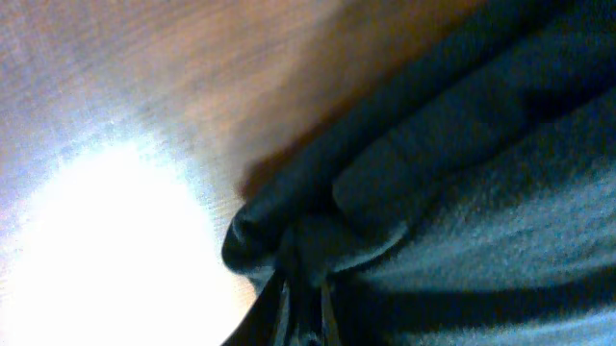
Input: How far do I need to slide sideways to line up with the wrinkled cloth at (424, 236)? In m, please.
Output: 0.038 metres right
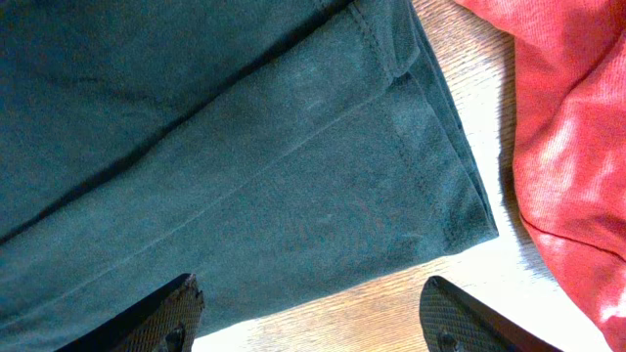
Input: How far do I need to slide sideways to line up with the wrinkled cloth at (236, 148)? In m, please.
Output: 0.043 metres left
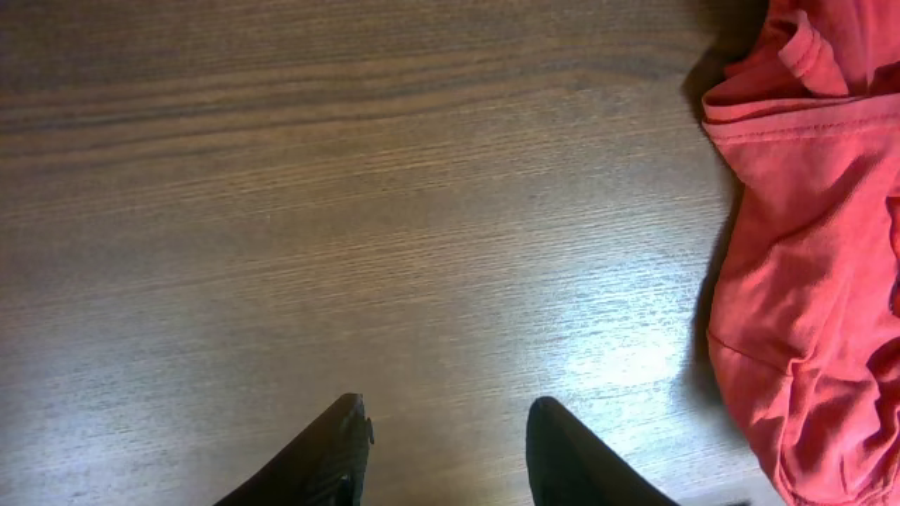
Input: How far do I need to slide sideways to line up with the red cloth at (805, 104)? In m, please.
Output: 0.169 metres right
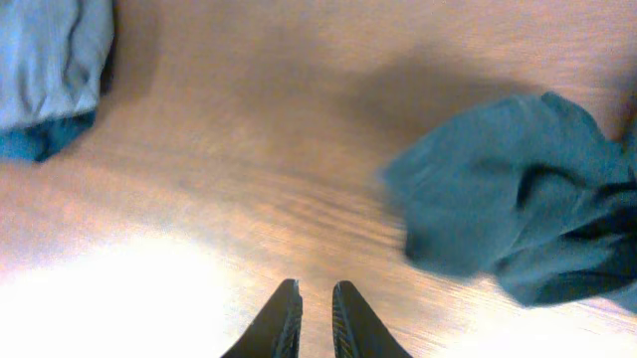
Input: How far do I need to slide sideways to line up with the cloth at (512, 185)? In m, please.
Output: 0.172 metres right
